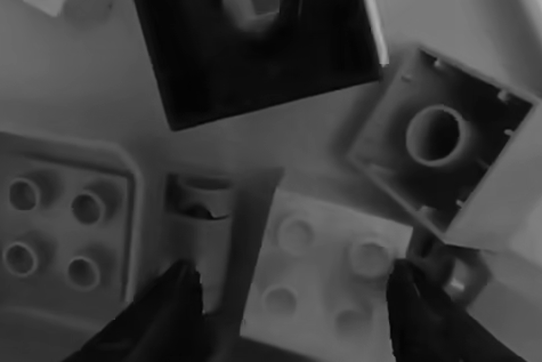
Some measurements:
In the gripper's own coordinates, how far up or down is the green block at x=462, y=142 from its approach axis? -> Up 3.0 centimetres.
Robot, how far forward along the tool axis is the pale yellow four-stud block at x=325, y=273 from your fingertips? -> 0.7 centimetres.
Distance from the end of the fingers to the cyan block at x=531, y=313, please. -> 4.8 centimetres.
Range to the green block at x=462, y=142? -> 8.9 centimetres.
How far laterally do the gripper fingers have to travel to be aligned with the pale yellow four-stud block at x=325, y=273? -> Right 0.8 centimetres.
